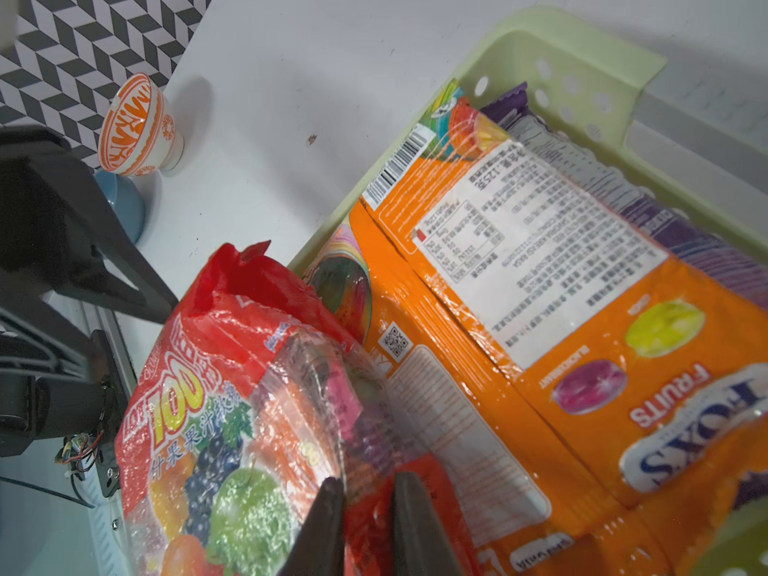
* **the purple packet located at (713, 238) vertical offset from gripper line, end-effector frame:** 5.6cm up.
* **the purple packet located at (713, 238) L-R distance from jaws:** 11.9cm right.
